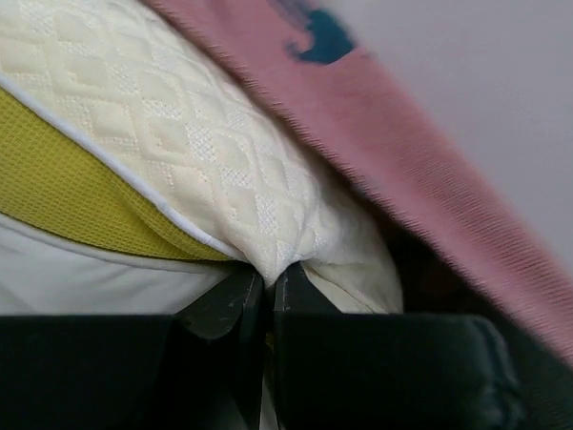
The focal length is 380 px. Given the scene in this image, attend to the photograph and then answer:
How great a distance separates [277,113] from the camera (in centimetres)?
13.0

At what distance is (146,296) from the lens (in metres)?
0.115

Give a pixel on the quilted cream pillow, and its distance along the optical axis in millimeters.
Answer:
(194, 165), 105 millimeters

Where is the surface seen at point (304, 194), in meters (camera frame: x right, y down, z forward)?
(0.006, -0.007, 0.127)

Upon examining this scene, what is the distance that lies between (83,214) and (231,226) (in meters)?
0.042

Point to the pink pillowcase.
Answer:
(431, 185)

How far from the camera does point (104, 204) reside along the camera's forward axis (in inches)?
4.16

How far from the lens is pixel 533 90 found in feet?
1.951

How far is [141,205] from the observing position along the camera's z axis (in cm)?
10.5

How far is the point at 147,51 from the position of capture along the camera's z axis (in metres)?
0.110

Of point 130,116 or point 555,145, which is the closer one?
point 130,116

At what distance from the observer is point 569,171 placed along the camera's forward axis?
0.579 metres

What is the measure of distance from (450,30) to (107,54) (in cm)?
70.9

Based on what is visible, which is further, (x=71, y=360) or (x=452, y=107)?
(x=452, y=107)

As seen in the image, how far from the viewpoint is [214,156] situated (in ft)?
0.358

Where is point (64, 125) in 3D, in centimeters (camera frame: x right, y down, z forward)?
(-5.9, -2.4, 9.8)

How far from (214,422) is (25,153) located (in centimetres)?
8.5

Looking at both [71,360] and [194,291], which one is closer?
[71,360]

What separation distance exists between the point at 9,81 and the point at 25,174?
0.024 m
